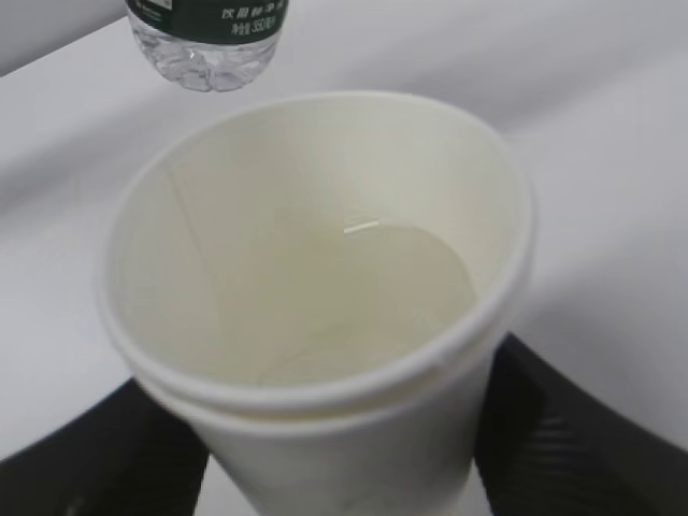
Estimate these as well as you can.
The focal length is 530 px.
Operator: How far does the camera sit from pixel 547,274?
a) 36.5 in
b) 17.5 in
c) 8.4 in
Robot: c) 8.4 in
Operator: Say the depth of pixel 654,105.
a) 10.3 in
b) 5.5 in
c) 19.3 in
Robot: a) 10.3 in
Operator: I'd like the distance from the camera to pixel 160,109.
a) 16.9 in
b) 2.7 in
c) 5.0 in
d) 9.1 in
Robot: a) 16.9 in
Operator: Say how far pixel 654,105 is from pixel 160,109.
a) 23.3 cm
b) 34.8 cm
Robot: b) 34.8 cm
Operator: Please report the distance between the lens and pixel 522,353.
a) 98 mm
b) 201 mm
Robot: a) 98 mm
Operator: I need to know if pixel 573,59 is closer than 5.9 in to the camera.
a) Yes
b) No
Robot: b) No
